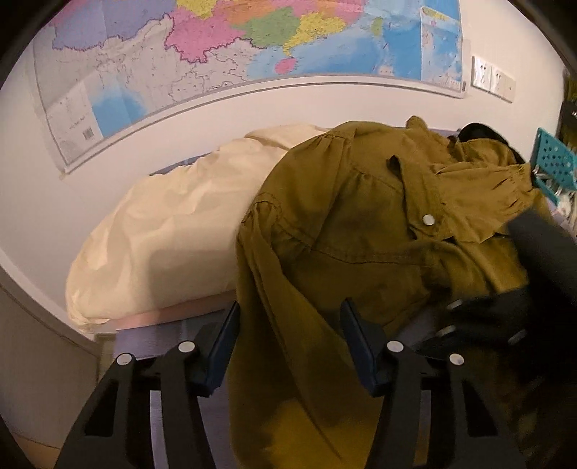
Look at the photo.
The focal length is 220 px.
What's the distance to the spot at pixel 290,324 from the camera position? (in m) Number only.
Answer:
0.106
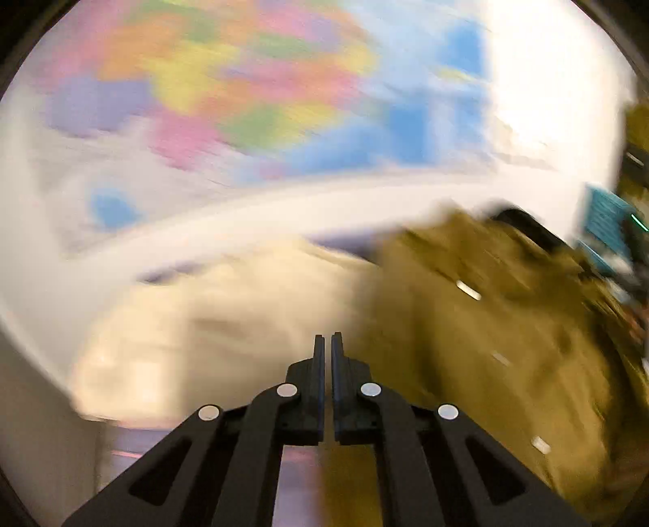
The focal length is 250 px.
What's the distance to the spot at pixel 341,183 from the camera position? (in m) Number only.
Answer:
0.350
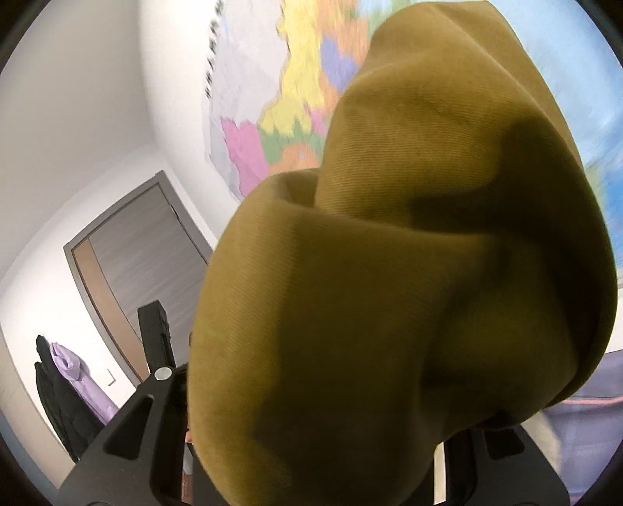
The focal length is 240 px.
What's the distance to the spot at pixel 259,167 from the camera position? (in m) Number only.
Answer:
0.432
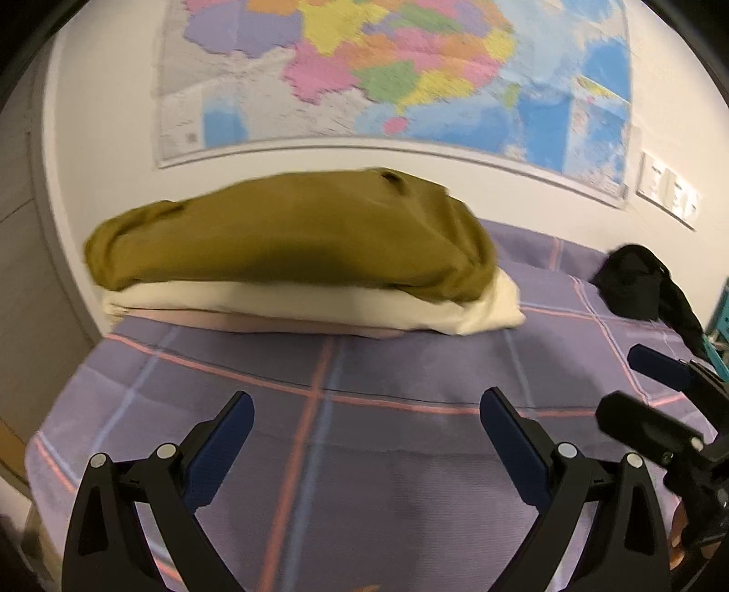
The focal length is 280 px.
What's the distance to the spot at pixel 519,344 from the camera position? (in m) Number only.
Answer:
0.225
